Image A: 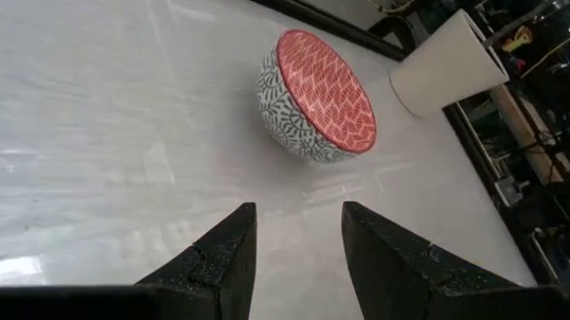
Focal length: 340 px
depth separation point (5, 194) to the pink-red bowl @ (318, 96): 0.196 m
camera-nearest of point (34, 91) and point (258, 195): point (34, 91)
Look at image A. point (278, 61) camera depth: 0.250 m
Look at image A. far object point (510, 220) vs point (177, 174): point (510, 220)
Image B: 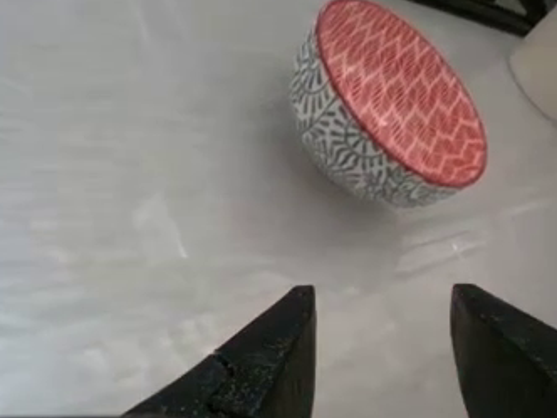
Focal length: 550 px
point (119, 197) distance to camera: 0.225 m
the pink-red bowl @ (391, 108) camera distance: 0.338 m
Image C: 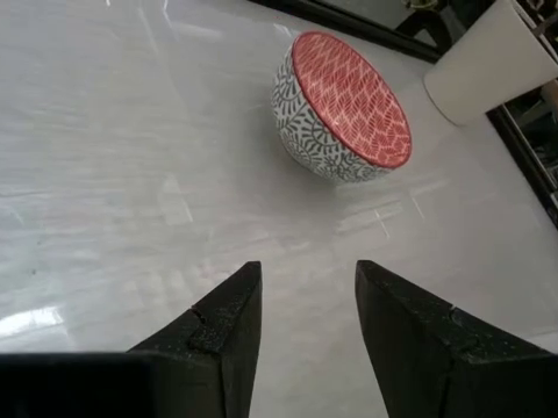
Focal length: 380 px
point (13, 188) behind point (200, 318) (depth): 0.097 m
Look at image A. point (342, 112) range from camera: 0.342 m
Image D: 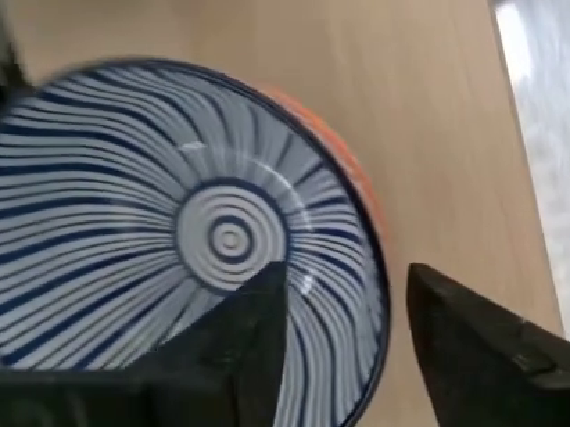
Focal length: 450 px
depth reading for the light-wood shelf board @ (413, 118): 0.177 m
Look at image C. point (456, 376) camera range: 0.058 m
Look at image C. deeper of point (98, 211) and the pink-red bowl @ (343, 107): the pink-red bowl @ (343, 107)
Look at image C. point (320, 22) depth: 0.430 m
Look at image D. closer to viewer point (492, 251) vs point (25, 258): point (25, 258)
